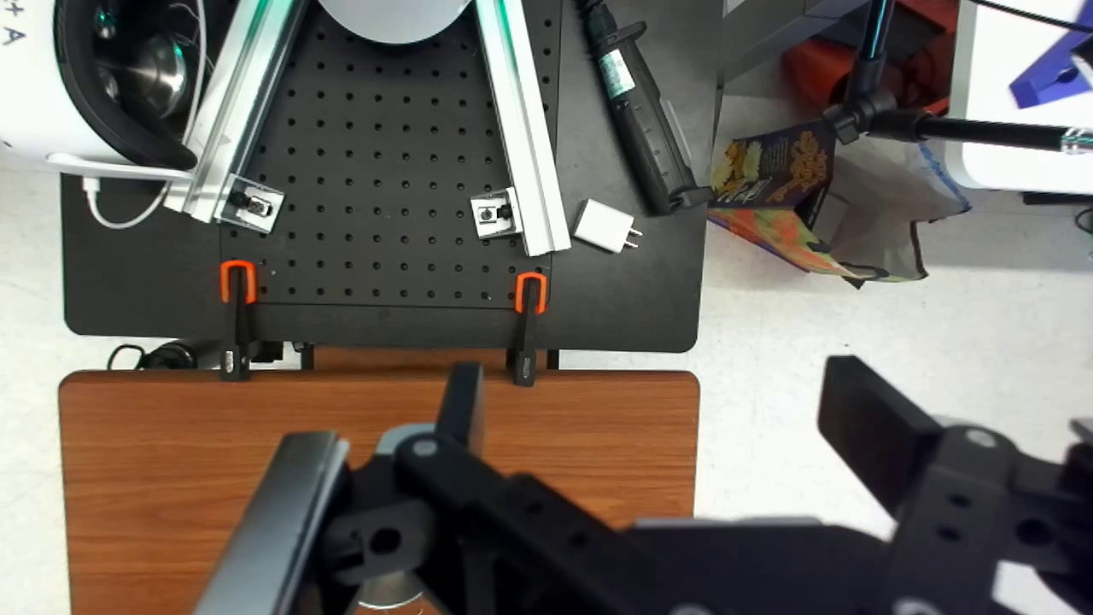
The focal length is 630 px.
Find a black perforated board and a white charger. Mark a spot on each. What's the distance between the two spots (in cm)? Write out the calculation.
Black perforated board: pixel (383, 188), depth: about 57.9 cm
White charger: pixel (603, 225), depth: about 59.3 cm
Offset across the image: about 20.6 cm
Depth offset = 59.3 - 57.9 = 1.4 cm
Straight-line distance = sqrt(offset across the image^2 + depth offset^2) = sqrt(20.6^2 + 1.4^2) = 20.6 cm
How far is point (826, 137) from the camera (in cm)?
101.7
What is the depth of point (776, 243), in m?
1.180
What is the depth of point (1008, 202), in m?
1.495
